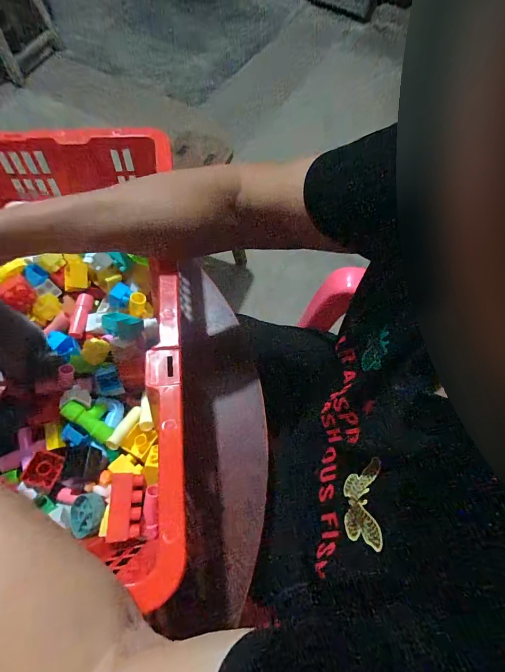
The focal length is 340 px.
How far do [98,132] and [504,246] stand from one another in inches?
16.81

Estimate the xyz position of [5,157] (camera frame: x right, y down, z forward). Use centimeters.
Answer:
(-29.3, -21.2, 40.7)

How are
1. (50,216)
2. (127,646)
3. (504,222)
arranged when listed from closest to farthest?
(127,646), (504,222), (50,216)

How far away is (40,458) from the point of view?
355mm

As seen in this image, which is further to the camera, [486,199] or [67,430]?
[67,430]

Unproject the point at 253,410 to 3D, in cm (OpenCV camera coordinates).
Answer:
(0.1, 9.3, 42.9)

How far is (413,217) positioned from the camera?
26.6 cm

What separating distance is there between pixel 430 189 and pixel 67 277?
1.363 ft

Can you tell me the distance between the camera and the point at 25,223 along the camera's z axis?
0.888ft

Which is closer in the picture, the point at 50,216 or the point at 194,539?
the point at 50,216

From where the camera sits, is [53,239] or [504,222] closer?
[504,222]

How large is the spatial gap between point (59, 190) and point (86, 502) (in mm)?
389

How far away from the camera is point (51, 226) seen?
10.99 inches

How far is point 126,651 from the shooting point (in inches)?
6.62

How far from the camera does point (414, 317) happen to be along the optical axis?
28.1 centimetres

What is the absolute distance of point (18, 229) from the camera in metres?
0.270

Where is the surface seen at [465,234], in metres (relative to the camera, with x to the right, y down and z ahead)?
(0.159, -0.076, 0.256)

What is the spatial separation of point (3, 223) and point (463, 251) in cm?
35.3

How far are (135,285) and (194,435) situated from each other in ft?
0.654

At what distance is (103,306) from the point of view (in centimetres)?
44.0

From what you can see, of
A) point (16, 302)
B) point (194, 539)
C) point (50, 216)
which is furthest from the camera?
point (16, 302)

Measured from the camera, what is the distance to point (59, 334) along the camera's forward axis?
40.9 centimetres

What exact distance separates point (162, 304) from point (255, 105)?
0.975 feet
